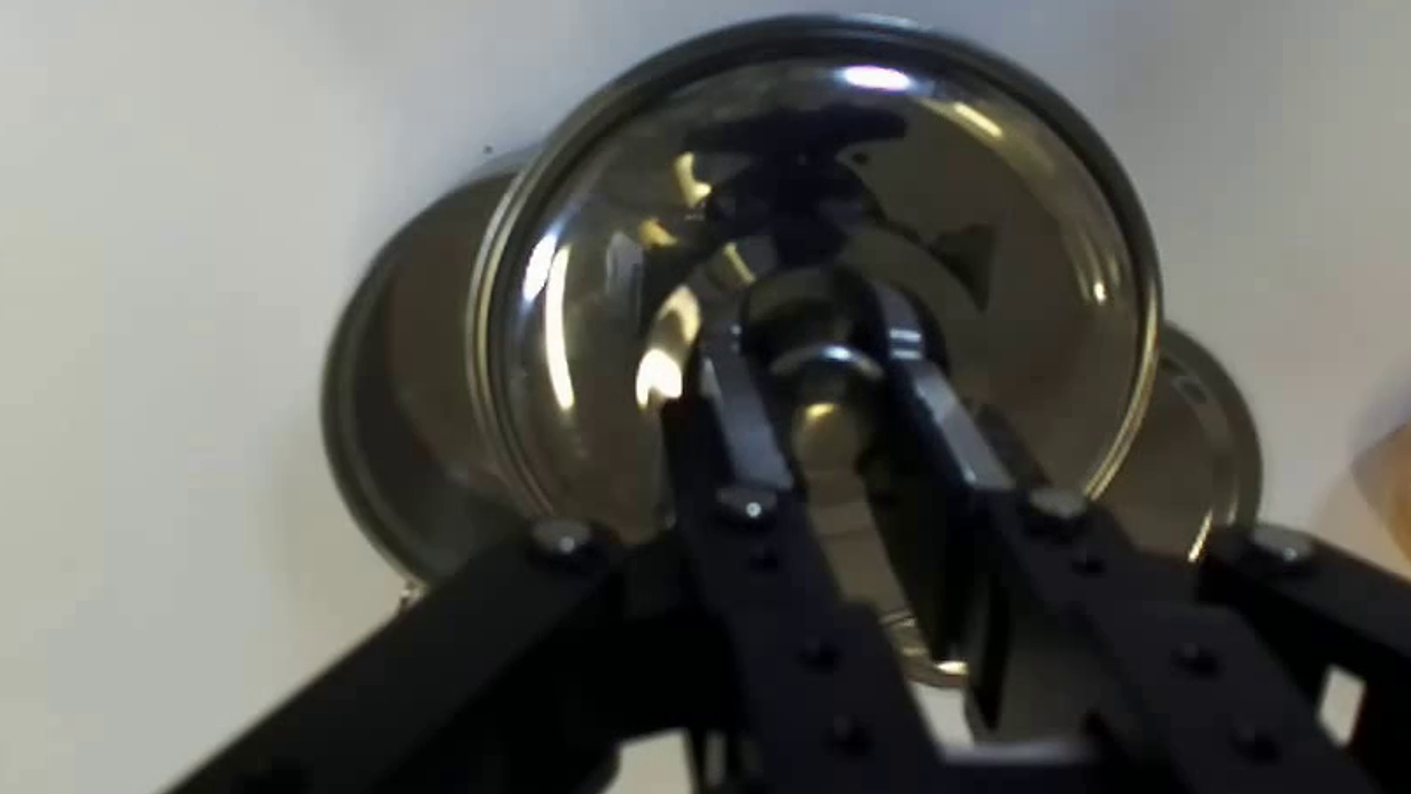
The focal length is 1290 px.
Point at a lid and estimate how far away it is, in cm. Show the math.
Position in the image: (818, 141)
Endpoints: (472, 300), (1148, 235)
Size in the image = sqrt((1148 - 472)^2 + (300 - 235)^2) = 679 px
True size: about 9.9 cm
Distance = focal length * true size / size in the image = 1290 * 9.9 / 679 = 18.8 cm
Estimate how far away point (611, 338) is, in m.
0.193
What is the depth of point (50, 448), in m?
0.296
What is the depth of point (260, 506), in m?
0.300
